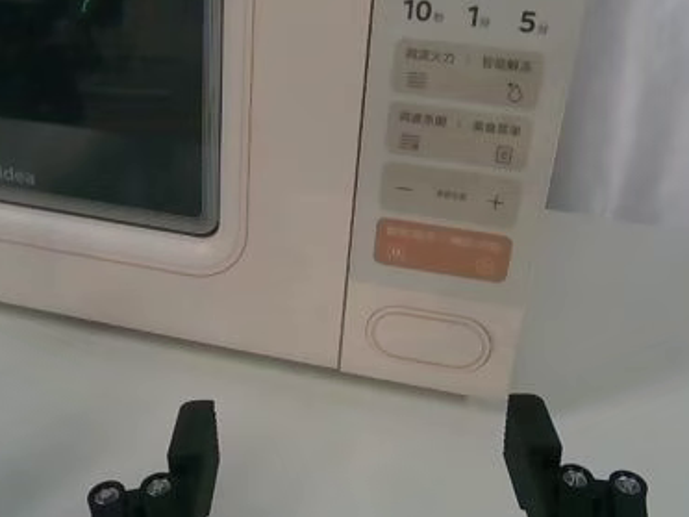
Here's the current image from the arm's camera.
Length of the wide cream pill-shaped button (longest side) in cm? Roughly 5.6 centimeters
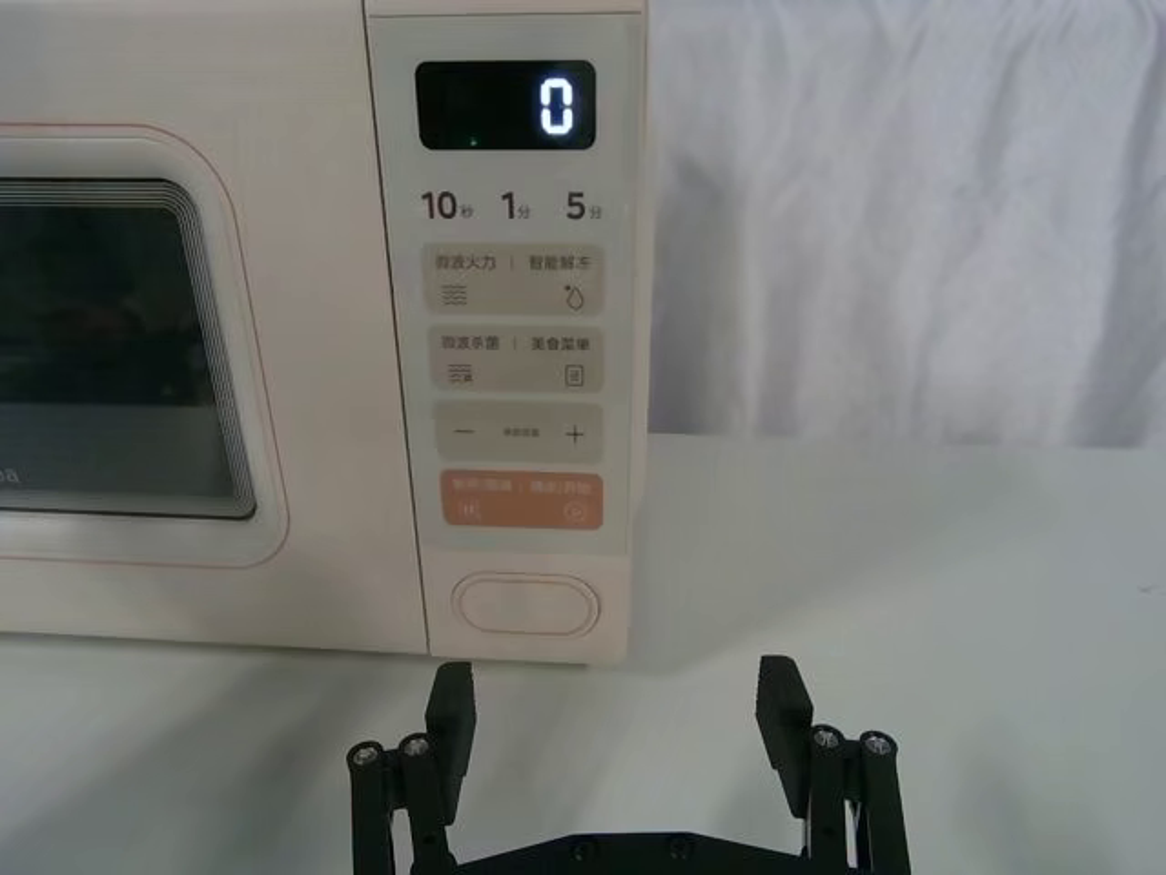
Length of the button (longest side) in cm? Roughly 5.7 centimeters
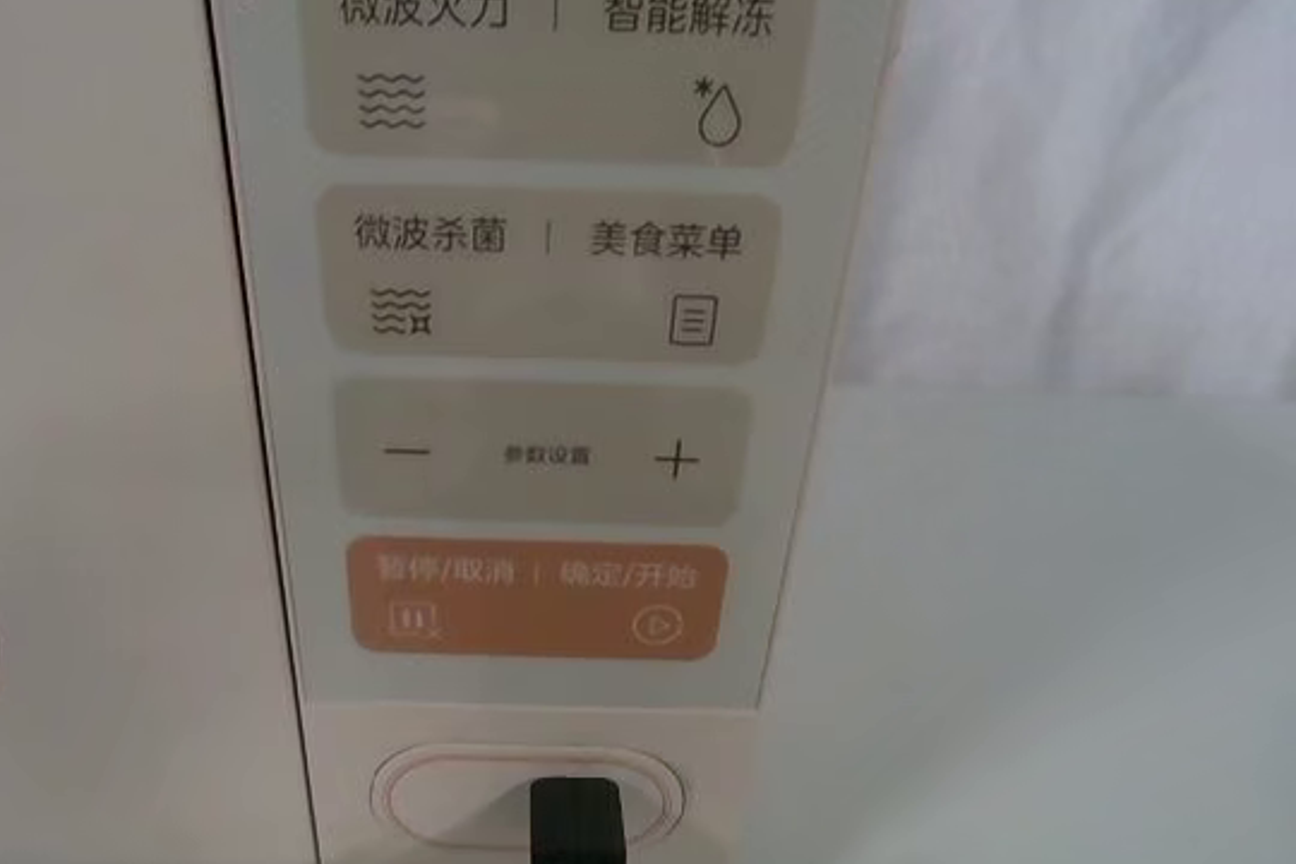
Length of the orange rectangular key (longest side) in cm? Roughly 5.9 centimeters
